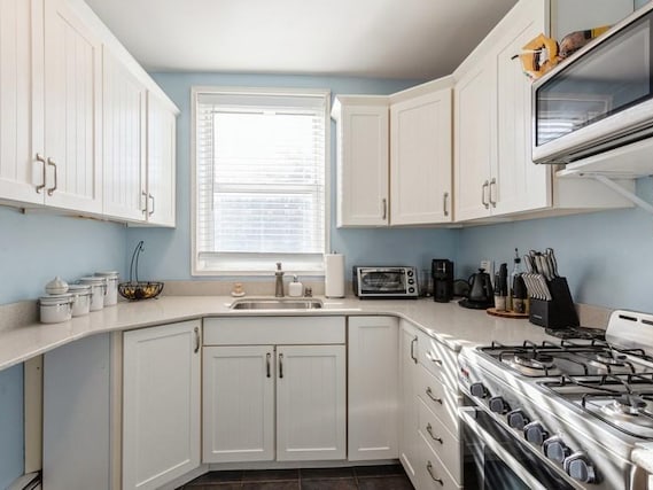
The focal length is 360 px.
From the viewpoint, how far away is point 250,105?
105 inches

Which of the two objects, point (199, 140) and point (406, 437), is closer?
point (406, 437)

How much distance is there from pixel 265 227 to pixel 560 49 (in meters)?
2.02

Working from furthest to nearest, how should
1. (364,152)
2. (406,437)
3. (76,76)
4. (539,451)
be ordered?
(364,152)
(406,437)
(76,76)
(539,451)

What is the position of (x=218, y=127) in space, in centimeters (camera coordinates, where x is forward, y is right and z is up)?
(268, -82, 89)

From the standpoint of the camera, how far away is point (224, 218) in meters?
2.70

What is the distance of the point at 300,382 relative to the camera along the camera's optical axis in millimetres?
2046

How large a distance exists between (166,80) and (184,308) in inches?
68.2

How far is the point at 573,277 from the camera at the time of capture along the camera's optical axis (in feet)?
5.59

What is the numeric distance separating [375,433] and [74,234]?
207 cm

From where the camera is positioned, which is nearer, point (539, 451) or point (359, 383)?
point (539, 451)

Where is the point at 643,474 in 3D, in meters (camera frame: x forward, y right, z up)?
(0.66, 0.56, -0.41)

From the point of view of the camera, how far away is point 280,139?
8.94 feet

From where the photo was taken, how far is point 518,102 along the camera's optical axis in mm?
1549

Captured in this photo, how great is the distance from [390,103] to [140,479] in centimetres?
258

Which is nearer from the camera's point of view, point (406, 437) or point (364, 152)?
point (406, 437)

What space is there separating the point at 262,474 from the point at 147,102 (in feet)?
7.60

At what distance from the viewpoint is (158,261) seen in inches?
103

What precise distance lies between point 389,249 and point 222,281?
4.25 feet

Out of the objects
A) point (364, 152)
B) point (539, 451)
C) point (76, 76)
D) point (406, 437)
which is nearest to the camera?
point (539, 451)

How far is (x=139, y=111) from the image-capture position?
204 cm

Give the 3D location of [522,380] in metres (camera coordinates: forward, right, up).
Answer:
(1.00, 0.54, -0.37)

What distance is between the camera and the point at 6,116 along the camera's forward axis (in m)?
1.10
